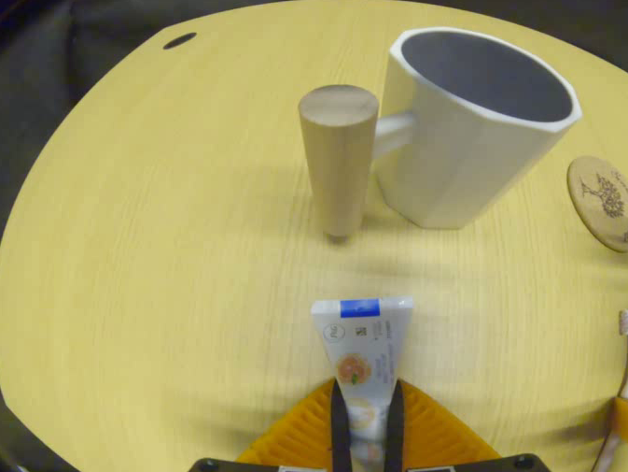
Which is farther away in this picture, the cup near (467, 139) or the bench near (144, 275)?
bench

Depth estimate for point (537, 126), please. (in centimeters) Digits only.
7.7

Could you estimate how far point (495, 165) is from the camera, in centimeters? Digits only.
10.4

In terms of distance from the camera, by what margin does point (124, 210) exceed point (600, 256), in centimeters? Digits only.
7.6

